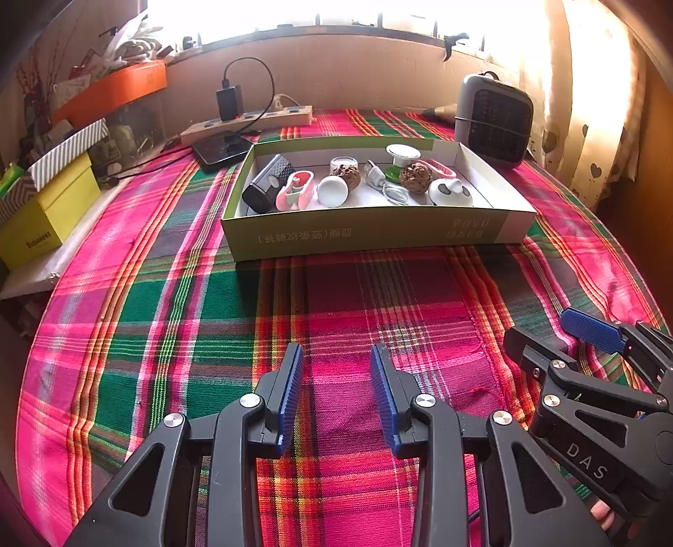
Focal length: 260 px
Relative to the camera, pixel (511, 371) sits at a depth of 116 mm.
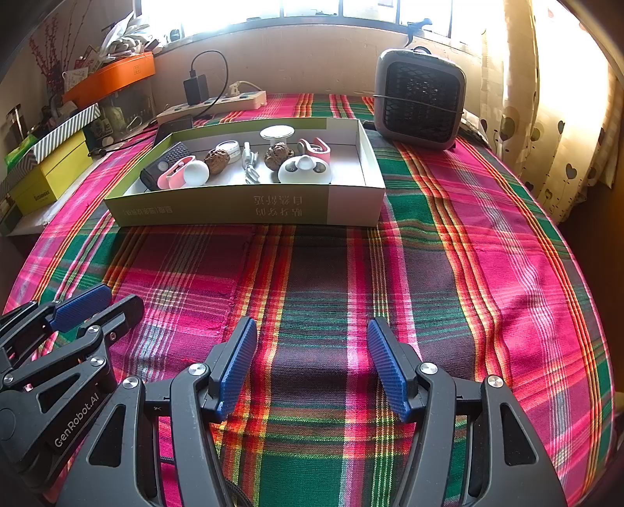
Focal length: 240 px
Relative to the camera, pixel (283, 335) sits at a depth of 123 mm.
